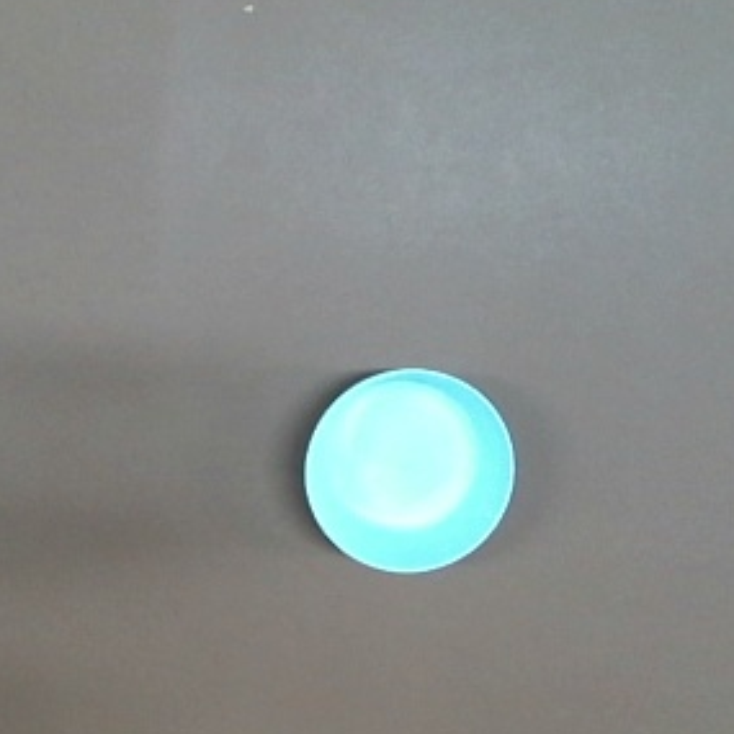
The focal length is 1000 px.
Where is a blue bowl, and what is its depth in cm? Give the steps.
Pixel: (408, 472)
Endpoints: (302, 471), (516, 471)
Apparent span = 516 − 302 = 214 px
Physical span ≈ 12.5 cm
Depth = focal length × physical span / apparent span = 1000 × 12.5 / 214 = 58.4 cm
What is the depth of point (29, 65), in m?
0.557
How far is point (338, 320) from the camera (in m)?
0.587
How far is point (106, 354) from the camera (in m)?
0.593
